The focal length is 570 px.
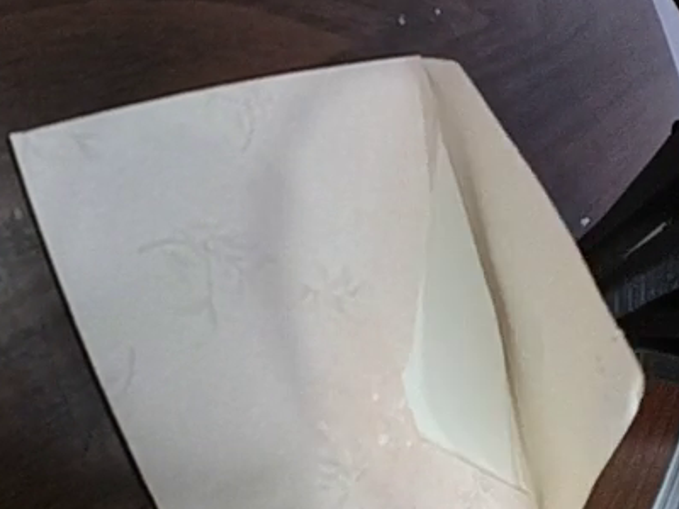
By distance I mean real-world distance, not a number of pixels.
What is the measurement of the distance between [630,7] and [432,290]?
36.3 cm

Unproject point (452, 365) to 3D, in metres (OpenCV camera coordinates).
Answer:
(0.030, 0.029, 0.146)

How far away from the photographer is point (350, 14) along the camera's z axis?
142mm

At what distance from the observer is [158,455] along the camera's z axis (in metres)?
0.092

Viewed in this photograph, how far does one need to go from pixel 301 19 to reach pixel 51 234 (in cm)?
8.0

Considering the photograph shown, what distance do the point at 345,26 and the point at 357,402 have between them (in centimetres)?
9.3

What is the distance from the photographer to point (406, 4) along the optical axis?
0.161 m

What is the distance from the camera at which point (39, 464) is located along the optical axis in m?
0.077

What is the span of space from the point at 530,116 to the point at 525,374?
0.108 m

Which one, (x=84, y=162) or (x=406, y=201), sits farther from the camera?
(x=406, y=201)

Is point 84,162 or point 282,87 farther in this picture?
point 282,87

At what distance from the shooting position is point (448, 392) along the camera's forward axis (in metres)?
0.145

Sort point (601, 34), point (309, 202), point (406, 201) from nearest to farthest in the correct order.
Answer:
point (309, 202), point (406, 201), point (601, 34)

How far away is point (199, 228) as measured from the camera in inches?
4.04

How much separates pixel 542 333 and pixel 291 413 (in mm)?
68

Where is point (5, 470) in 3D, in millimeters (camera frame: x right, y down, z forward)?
(-51, 33, 73)

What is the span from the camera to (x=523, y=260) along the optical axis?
5.68 inches

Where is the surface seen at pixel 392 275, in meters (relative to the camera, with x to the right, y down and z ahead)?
(0.013, 0.005, 0.135)

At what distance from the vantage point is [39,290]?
0.269ft

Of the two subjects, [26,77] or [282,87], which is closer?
[26,77]

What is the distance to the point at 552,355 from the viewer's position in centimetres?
13.6

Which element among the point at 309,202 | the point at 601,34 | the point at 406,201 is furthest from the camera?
the point at 601,34
